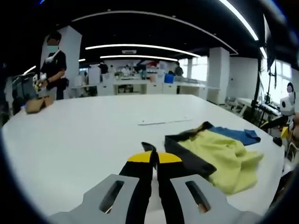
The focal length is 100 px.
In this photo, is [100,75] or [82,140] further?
[100,75]

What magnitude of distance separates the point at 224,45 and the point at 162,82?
326.3 cm

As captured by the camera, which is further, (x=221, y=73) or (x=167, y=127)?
(x=221, y=73)

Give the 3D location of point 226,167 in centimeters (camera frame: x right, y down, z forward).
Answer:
(19.4, 15.4, 17.6)

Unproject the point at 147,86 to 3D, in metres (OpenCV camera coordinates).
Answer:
(-0.151, -0.558, 2.316)

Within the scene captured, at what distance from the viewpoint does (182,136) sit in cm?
33.4

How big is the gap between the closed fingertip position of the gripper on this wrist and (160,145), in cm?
19.9

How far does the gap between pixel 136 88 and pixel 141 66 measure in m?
1.74

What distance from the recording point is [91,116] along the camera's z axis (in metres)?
0.50

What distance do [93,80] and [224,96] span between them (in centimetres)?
459.3

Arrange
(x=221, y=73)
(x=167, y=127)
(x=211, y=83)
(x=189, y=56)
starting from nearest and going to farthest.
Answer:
(x=167, y=127), (x=221, y=73), (x=211, y=83), (x=189, y=56)

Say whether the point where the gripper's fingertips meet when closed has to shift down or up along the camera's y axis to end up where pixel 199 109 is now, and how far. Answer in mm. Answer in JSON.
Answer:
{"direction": "up", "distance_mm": 51}

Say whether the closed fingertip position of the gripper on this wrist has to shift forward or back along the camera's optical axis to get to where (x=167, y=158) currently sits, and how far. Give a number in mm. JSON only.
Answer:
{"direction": "back", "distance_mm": 34}

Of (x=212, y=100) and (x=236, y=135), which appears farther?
(x=212, y=100)

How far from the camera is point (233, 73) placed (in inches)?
122.95

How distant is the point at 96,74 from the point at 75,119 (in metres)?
1.93

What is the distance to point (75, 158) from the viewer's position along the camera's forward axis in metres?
0.21

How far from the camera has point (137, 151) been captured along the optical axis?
282 mm

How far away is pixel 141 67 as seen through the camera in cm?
554.6

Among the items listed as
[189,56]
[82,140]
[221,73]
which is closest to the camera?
[82,140]

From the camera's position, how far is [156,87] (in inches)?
93.14

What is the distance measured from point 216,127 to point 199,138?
0.484 feet

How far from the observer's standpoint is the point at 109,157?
247 mm

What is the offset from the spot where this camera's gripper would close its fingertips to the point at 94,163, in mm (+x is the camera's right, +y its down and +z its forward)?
(-166, 101, 92)

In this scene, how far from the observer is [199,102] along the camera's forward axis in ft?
2.74

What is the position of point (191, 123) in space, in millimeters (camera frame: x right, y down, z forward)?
(189, 64, 468)

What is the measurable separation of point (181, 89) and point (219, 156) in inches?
139.27
